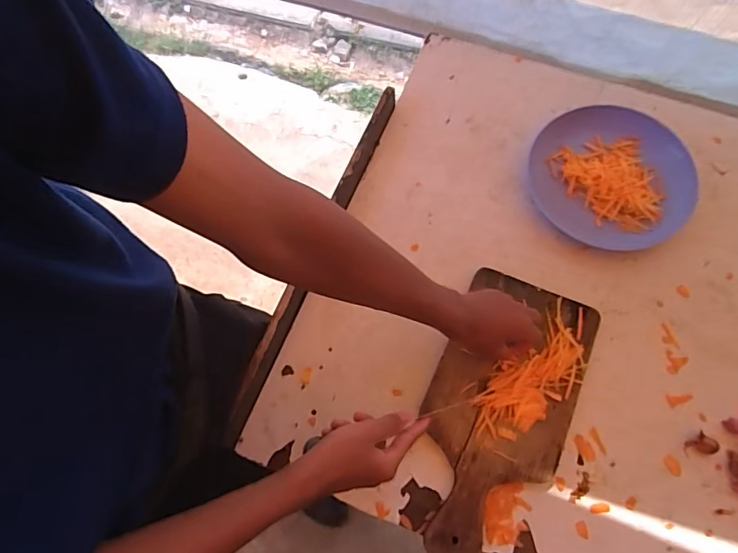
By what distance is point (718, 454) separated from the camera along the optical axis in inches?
22.30

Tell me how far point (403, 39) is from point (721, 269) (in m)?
1.683

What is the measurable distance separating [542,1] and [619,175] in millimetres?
310

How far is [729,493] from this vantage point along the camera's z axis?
553 millimetres

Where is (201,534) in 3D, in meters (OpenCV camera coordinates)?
(-0.133, 0.204, 0.383)

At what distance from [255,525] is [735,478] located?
535mm

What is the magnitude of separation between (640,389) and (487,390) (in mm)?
191

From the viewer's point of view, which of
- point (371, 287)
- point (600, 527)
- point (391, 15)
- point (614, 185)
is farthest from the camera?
point (391, 15)

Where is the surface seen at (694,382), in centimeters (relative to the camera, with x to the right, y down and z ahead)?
(40.3, 13.2, 60.0)

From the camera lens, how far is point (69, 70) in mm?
177

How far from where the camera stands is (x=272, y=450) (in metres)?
0.593

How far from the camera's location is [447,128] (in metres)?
0.747

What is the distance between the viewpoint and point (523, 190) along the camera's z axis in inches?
27.67

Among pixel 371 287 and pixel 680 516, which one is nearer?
pixel 371 287

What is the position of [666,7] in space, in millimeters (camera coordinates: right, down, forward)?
(428, -387, 697)

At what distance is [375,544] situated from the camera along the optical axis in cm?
123.8

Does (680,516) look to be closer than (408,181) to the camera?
Yes

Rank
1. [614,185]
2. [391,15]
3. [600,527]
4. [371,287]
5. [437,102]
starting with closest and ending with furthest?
[371,287]
[600,527]
[614,185]
[437,102]
[391,15]

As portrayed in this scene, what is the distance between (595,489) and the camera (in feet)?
1.844

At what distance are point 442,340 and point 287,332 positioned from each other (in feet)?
0.662

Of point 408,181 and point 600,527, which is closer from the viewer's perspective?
point 600,527

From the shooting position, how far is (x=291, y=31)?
2.078m

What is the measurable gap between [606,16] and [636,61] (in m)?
0.102
